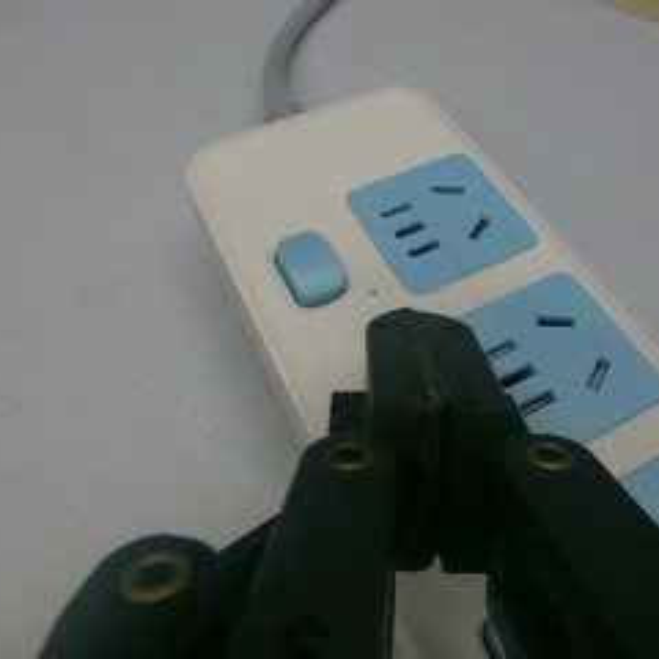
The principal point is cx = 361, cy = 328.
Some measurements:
1. Provide the 3D position vector of the blue switch in the camera's frame, axes x forward, y right, z up, in mm.
126, -11, 14
2. With the camera at the origin and axes x forward, y right, z up, what are the coordinates of the power strip in mm?
135, 2, 24
